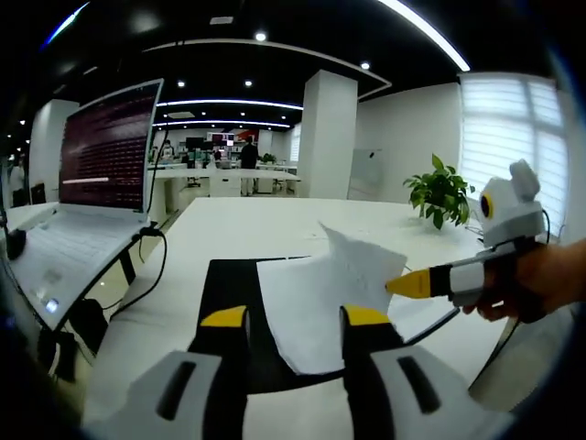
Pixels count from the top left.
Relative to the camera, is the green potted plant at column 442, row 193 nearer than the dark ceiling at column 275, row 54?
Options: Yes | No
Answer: Yes
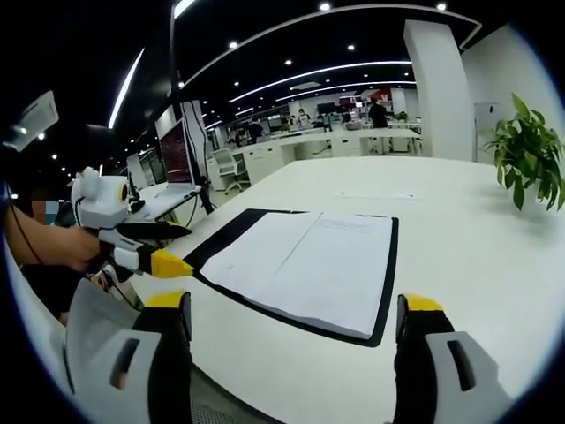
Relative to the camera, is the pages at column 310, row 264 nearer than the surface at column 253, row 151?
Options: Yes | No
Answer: Yes
